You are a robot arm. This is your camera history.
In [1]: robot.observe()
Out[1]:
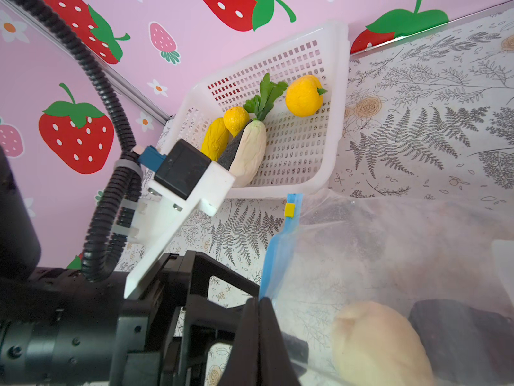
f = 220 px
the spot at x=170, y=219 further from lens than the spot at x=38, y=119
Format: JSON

{"value": false}

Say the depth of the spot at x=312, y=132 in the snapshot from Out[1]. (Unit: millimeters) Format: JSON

{"value_mm": 377}

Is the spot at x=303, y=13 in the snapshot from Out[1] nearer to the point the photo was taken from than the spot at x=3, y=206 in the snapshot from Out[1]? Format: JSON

{"value": false}

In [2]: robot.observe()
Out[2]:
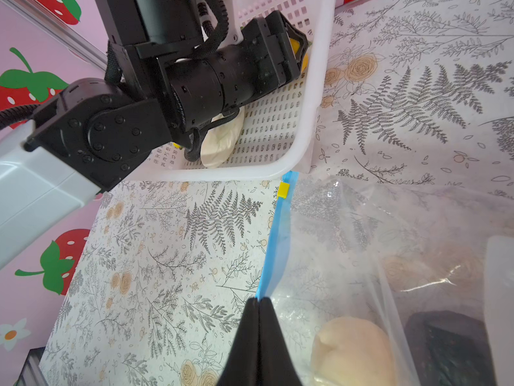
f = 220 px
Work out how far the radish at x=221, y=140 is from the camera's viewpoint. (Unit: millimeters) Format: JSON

{"value_mm": 329}

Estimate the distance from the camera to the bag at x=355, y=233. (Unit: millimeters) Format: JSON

{"value_mm": 230}

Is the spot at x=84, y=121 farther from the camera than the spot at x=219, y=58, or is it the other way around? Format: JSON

{"value": "spot at x=219, y=58"}

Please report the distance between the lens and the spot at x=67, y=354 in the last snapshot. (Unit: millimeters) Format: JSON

{"value_mm": 459}

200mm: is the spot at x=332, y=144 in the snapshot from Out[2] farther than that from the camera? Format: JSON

{"value": true}

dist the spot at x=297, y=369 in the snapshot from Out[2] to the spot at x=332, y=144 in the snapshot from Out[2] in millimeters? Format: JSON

{"value_mm": 238}

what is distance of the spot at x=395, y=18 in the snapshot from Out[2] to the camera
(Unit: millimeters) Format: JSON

{"value_mm": 278}

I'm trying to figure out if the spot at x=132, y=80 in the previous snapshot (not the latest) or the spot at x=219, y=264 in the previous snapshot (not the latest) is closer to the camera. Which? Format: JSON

{"value": "spot at x=219, y=264 in the previous snapshot (not the latest)"}

